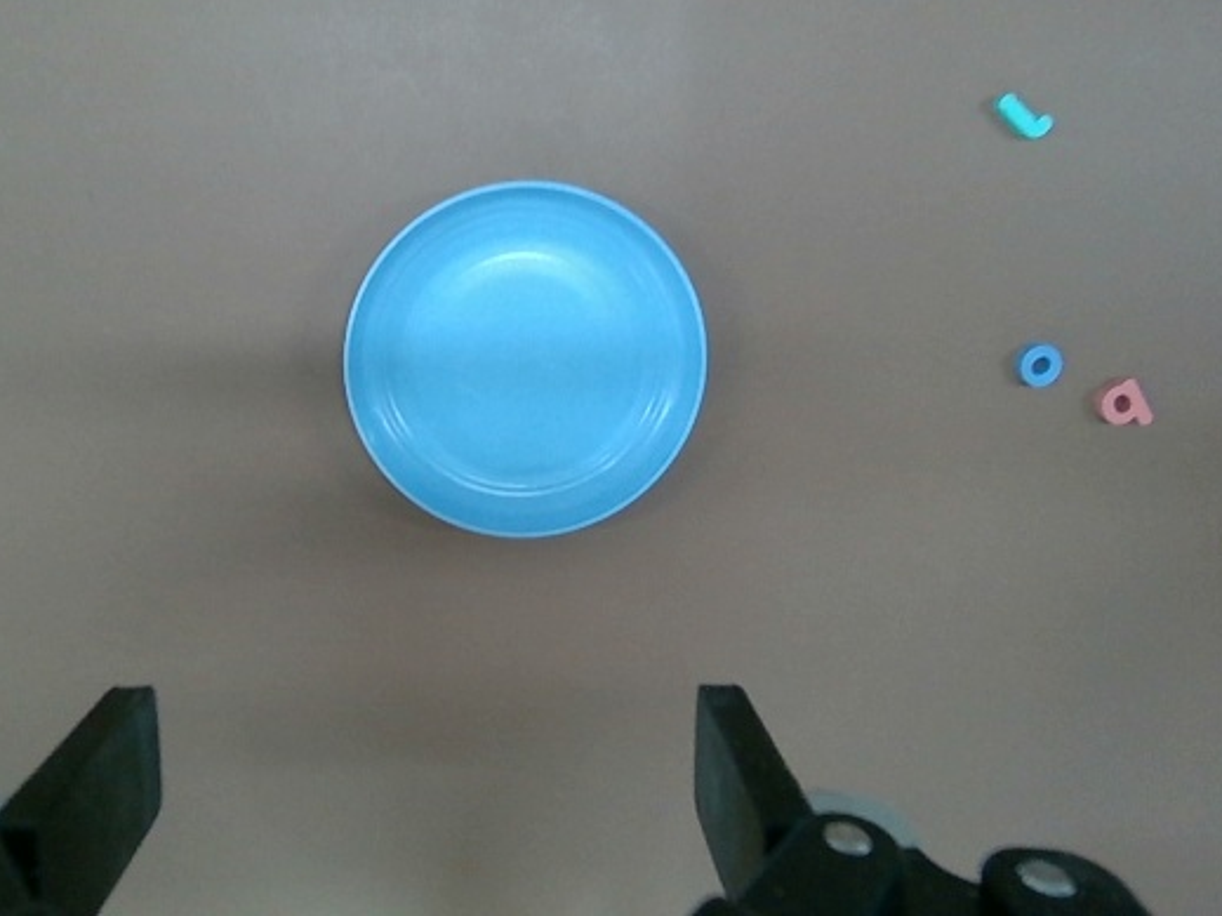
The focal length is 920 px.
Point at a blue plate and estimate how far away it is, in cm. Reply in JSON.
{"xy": [523, 340], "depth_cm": 51.4}
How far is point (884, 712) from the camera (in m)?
0.575
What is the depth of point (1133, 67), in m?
0.504
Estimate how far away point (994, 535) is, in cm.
55.5
